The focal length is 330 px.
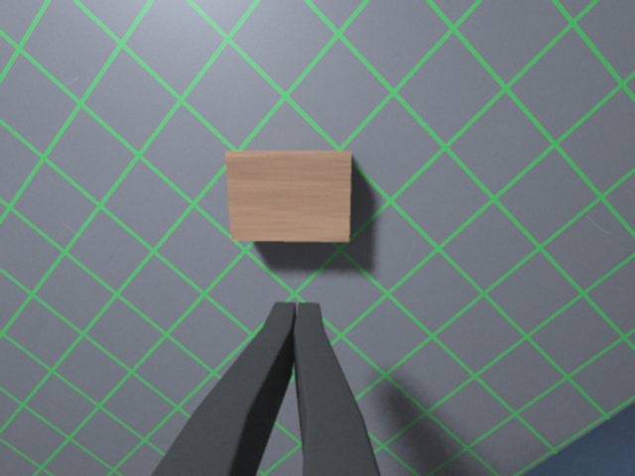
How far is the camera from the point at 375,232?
21.4 centimetres

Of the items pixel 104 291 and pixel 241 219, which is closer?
pixel 241 219

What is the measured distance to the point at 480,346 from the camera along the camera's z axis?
0.755ft

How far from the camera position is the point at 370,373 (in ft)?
0.788

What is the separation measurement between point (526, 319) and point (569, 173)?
0.097m

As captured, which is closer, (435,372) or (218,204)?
(218,204)

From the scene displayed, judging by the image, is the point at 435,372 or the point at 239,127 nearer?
the point at 239,127

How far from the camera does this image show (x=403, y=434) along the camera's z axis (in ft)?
0.827

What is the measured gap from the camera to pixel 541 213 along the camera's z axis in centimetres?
20.5

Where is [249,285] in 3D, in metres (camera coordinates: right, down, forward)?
(-0.047, 0.032, 0.228)

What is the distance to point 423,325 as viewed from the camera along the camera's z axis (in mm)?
229

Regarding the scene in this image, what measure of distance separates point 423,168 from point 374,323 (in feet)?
0.356

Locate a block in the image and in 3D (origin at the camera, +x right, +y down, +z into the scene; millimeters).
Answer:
(289, 195), at (-15, -23, 182)

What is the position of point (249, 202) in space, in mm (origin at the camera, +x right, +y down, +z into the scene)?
(-38, -20, 184)

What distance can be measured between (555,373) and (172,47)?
32.6 centimetres

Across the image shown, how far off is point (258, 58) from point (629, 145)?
0.724 feet

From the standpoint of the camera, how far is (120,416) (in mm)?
262

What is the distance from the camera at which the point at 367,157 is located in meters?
0.202
